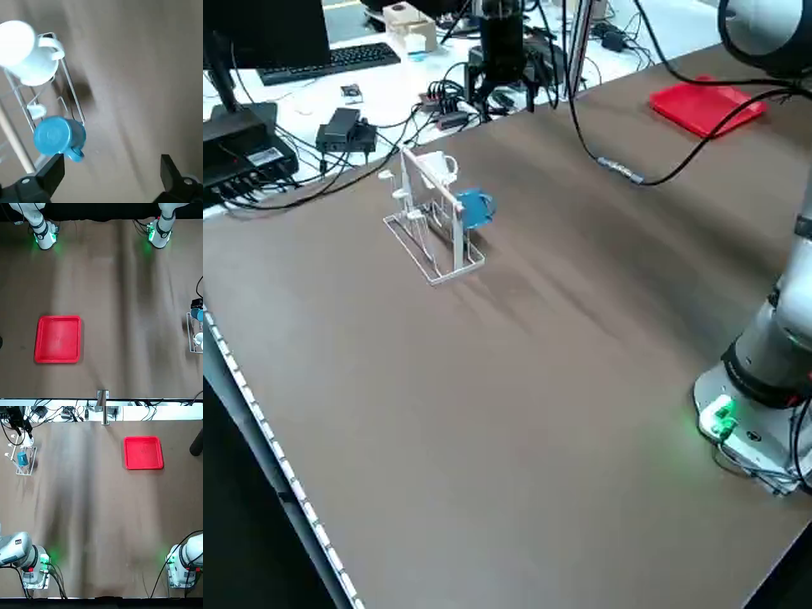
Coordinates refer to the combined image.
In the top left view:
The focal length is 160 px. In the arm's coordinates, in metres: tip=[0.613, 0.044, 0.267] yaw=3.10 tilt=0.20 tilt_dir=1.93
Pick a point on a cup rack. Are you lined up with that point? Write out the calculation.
Cup rack: at (72, 91)
Spot straight below the gripper: (112, 91)
Error right in the image ≈ -0.097 m
Error up in the image ≈ 0.004 m
Image right, in the arm's axes = (cos(yaw), sin(yaw)) = (cos(3.10), sin(3.10)) = (-0.999, 0.042)
Image up, in the arm's axes = (-sin(yaw), cos(yaw)) = (-0.042, -0.999)
Move = error right × image right + error up × image up = -0.097 × (-0.999, 0.042) + 0.004 × (-0.042, -0.999) = (0.097, -0.008) m
Goal = tip + move = (0.613, 0.044) + (0.097, -0.008) = (0.710, 0.036) m
Length of the move = √(0.097² + (-0.008)²) = 0.097 m
Lined up (within 0.02 m)? 0.097 ≥ 0.02, so no
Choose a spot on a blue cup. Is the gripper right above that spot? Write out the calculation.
Blue cup: at (59, 135)
Spot straight below the gripper: (112, 91)
Error right in the image ≈ -0.088 m
Error up in the image ≈ -0.035 m
Image right, in the arm's axes = (cos(yaw), sin(yaw)) = (cos(3.10), sin(3.10)) = (-0.999, 0.042)
Image up, in the arm's axes = (-sin(yaw), cos(yaw)) = (-0.042, -0.999)
Move = error right × image right + error up × image up = -0.088 × (-0.999, 0.042) + (-0.035) × (-0.042, -0.999) = (0.089, 0.031) m
Goal = tip + move = (0.613, 0.044) + (0.089, 0.031) = (0.702, 0.075) m
Length of the move = √(0.089² + 0.031²) = 0.094 m
Lined up (within 0.02 m)? 0.094 ≥ 0.02, so no
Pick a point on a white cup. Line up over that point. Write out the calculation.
White cup: at (26, 53)
Spot straight below the gripper: (112, 91)
Error right in the image ≈ -0.110 m
Error up in the image ≈ 0.095 m
Image right, in the arm's axes = (cos(yaw), sin(yaw)) = (cos(3.10), sin(3.10)) = (-0.999, 0.042)
Image up, in the arm's axes = (-sin(yaw), cos(yaw)) = (-0.042, -0.999)
Move = error right × image right + error up × image up = -0.110 × (-0.999, 0.042) + 0.095 × (-0.042, -0.999) = (0.106, -0.100) m
Goal = tip + move = (0.613, 0.044) + (0.106, -0.100) = (0.719, -0.056) m
Length of the move = √(0.106² + (-0.100)²) = 0.146 m
Lined up to begin with (within 0.02 m)? 0.146 ≥ 0.02, so no
